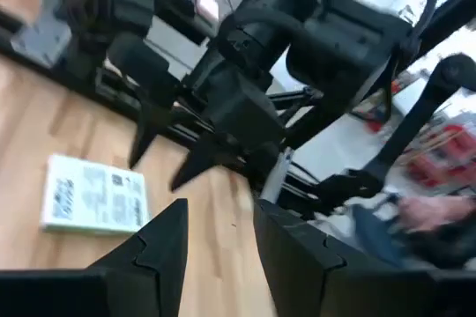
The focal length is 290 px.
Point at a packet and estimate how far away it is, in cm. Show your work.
Pixel: (92, 197)
Edge pixels: (44, 190), (147, 203)
Apparent span = √((147 − 44)² + (203 − 190)²) = 104 px
Physical span ≈ 11.7 cm
Depth = focal length × physical span / apparent span = 290 × 11.7 / 104 = 32.6 cm
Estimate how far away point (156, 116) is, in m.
0.241
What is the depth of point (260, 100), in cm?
20.3
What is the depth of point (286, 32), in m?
0.228
